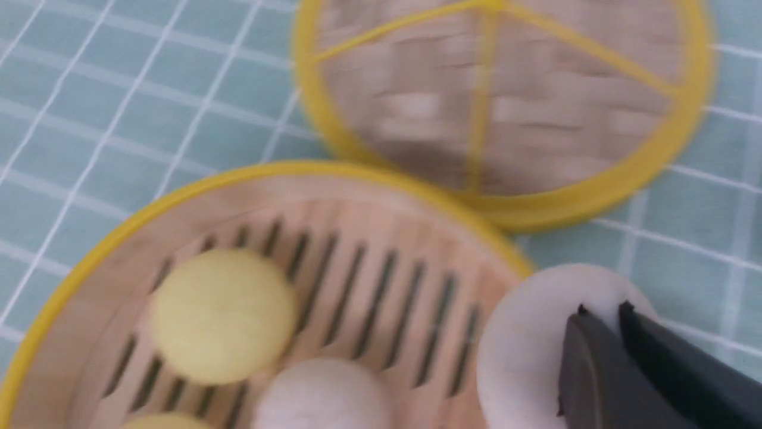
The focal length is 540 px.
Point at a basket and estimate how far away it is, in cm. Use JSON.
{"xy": [400, 267], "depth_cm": 24.9}
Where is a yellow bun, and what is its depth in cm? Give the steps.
Location: (223, 307)
Edge pixels: (192, 258), (253, 372)
Apparent size = sqrt((253 - 192)^2 + (372 - 258)^2) = 129 px
Actual size ≈ 5.2 cm
Distance = focal length * actual size / apparent size = 540 * 5.2 / 129 = 21.8 cm
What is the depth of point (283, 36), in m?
0.358
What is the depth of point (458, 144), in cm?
26.6
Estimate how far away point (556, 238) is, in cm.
26.2
